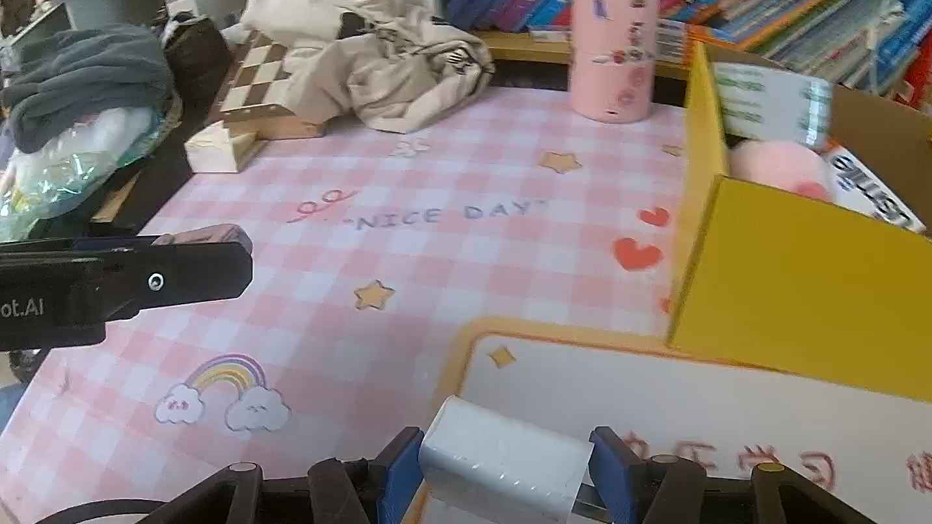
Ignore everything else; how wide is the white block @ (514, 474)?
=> ~4.2 centimeters
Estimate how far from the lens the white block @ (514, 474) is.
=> ~11.7 centimeters
